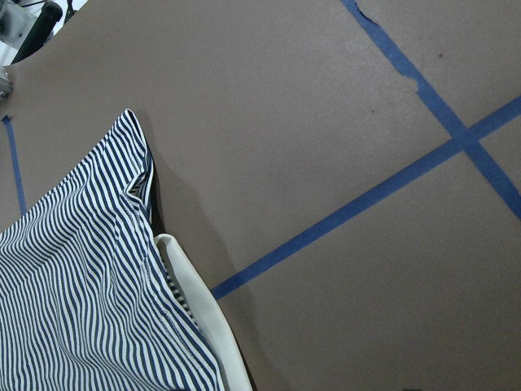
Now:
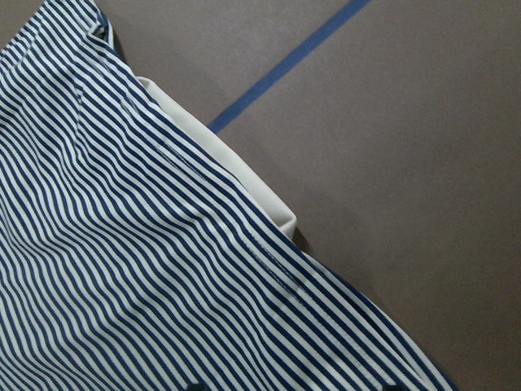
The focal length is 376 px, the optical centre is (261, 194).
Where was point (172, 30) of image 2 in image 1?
[199, 184]
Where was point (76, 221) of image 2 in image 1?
[99, 353]
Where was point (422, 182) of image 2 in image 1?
out of view
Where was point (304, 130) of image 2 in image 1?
[292, 322]
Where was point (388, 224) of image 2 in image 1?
out of view
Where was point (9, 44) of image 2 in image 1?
[76, 167]
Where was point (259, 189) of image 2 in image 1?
[239, 378]
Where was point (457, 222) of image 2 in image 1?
out of view
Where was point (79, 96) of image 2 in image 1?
[116, 238]
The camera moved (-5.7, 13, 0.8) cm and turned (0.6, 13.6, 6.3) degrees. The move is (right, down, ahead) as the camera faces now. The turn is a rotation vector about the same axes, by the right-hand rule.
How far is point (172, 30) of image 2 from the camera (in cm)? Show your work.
In image 1: (199, 184)
Lens distortion: small
Corrected for the turn = (199, 184) rotated by (-0.6, -13.6, -6.3) degrees = (101, 200)
Shift in y = 200 − 30 = 170 px
Pixels from centre = 200 − 194 = 6 px
Depth = (focal length × move down − pixels from centre × move ahead) / shift = (376 × 13 − 6 × 0.8) / 170 = (4888 − 4.8) / 170 = 4883.2 / 170 = 28.7 cm
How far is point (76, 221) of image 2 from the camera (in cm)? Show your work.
In image 1: (99, 353)
Lens distortion: small
Corrected for the turn = (99, 353) rotated by (-0.6, -13.6, -6.3) degrees = (1, 405)
Shift in y = 405 − 221 = 184 px
Pixels from centre = 405 − 194 = 211 px
Depth = (focal length × move down − pixels from centre × move ahead) / shift = (376 × 13 − 211 × 0.8) / 184 = (4888 − 168.8) / 184 = 4719.2 / 184 = 25.6 cm
